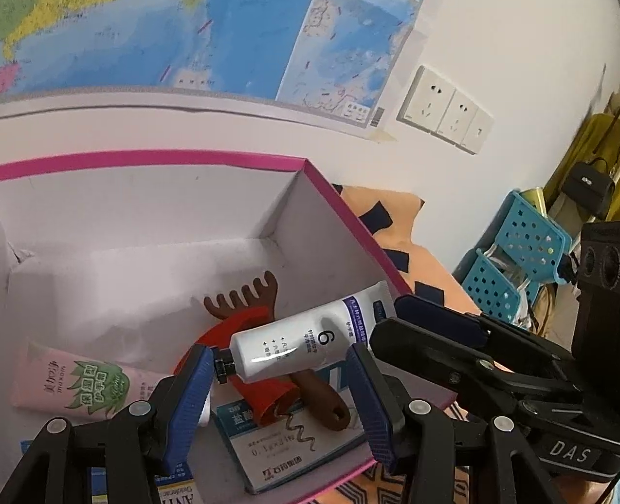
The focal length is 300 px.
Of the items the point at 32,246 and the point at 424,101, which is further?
the point at 424,101

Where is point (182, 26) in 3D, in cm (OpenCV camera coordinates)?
(-10.1, -19.5, 18.4)

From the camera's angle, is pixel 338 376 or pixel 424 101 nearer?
pixel 338 376

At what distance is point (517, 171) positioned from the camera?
648 mm

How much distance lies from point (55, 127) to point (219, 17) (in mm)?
176

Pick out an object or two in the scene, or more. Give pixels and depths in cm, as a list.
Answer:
- blue-and-white medicine carton (294, 441): 17.3 cm
- black cap (223, 364): 11.9 cm
- open pink box (142, 158): 19.7 cm
- brown antler-shaped comb (324, 402): 18.9 cm

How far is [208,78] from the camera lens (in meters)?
0.231

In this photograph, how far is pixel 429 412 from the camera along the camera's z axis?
71 millimetres

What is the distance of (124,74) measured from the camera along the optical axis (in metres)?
0.187

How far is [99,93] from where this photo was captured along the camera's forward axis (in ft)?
0.608

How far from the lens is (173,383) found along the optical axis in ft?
0.269

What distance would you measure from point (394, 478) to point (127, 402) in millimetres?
213

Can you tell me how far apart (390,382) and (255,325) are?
145 millimetres

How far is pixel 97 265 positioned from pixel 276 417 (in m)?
0.203

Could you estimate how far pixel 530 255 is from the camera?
26.86 inches

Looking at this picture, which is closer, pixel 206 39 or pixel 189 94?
pixel 206 39

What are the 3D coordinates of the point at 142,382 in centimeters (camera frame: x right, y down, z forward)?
(-10.1, 7.9, 14.9)

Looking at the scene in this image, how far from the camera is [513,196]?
716 mm
